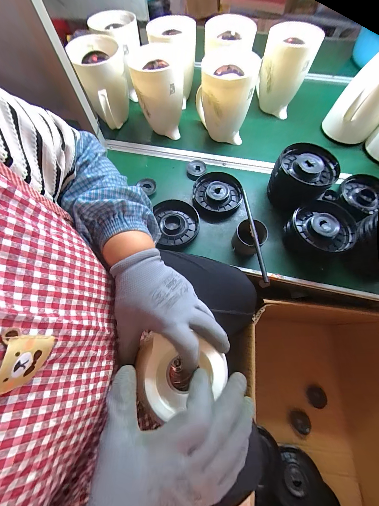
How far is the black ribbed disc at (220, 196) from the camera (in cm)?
54.0
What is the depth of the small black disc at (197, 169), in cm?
57.8
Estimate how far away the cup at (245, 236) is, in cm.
47.7
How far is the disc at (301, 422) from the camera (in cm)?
66.4
